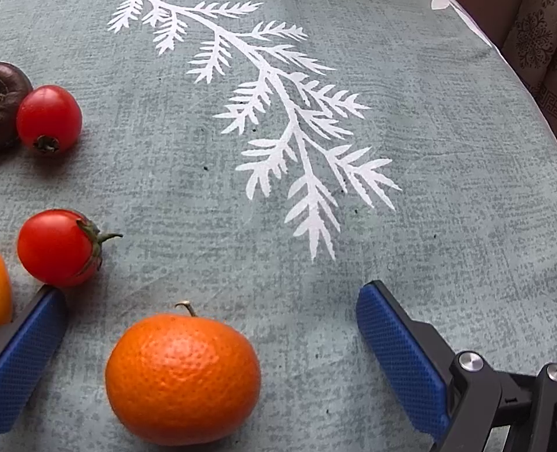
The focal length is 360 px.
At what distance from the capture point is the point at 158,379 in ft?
0.224

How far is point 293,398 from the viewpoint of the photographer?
0.100m

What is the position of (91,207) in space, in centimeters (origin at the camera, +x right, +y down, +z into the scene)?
(-6.9, -0.6, 12.0)

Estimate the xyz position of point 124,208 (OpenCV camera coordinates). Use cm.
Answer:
(-5.5, -0.6, 12.1)

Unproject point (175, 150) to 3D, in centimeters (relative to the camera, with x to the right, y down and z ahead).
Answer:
(-4.1, -3.0, 13.6)

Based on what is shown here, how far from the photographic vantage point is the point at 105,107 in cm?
14.3

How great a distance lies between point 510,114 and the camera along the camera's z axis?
0.181 m

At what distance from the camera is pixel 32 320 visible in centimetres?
8.0

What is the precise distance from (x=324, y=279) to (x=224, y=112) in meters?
0.084

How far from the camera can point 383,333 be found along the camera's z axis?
9.9cm

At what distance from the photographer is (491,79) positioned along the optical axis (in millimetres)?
194

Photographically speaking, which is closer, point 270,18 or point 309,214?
point 309,214

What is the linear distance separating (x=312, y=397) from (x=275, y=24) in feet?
0.638

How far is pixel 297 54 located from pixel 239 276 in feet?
0.418

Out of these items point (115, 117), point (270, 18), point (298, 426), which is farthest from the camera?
point (270, 18)

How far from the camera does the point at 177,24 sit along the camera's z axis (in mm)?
180

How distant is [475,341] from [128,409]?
11.3cm

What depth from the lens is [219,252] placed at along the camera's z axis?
12.0cm

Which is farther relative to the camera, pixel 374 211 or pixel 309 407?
pixel 374 211

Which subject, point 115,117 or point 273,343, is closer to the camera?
point 273,343

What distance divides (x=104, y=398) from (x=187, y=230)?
0.063 meters

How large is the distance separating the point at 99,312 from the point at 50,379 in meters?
0.028

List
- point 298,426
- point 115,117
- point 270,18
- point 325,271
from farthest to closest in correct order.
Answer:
1. point 270,18
2. point 115,117
3. point 325,271
4. point 298,426
